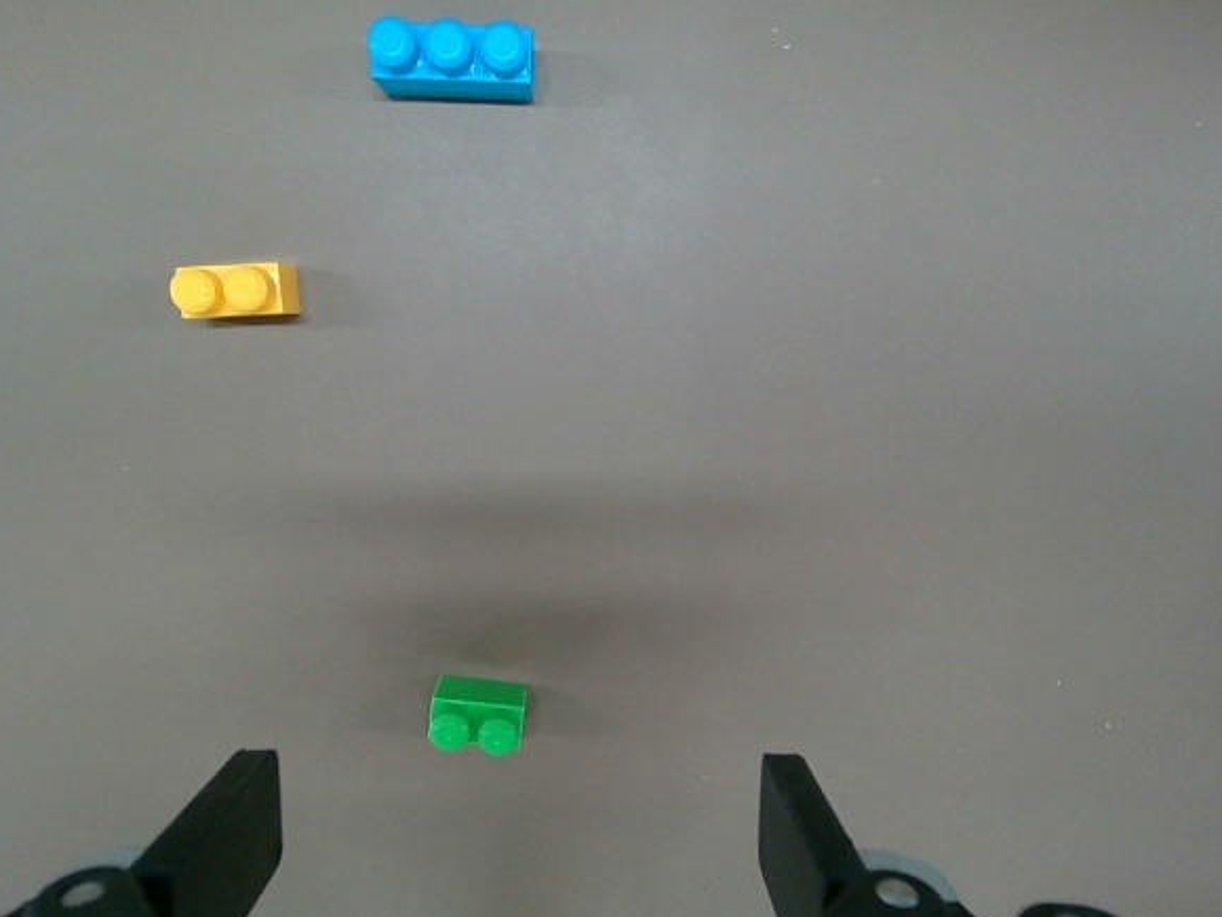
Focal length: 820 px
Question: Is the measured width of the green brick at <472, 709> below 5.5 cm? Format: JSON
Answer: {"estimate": true}

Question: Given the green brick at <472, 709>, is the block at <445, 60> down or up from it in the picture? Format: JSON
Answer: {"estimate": "up"}

